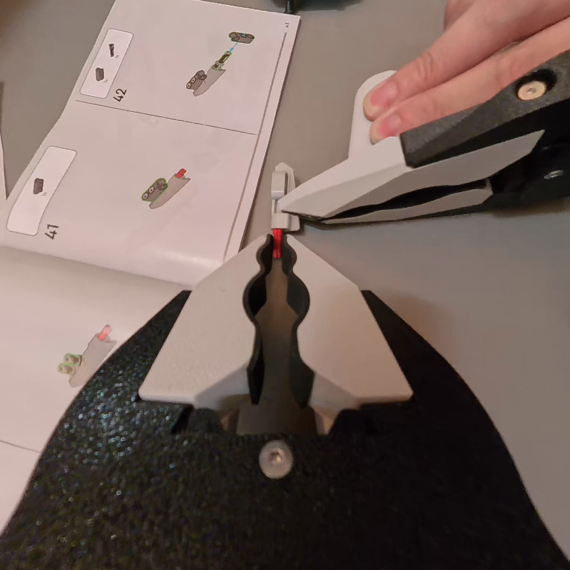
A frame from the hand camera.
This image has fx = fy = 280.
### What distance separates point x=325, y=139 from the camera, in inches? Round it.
7 inches

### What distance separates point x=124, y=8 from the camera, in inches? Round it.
7 inches

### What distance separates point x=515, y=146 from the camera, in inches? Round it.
4 inches

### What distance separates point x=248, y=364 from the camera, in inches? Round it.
3 inches

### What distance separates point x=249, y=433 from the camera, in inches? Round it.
5 inches

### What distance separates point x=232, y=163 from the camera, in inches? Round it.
6 inches

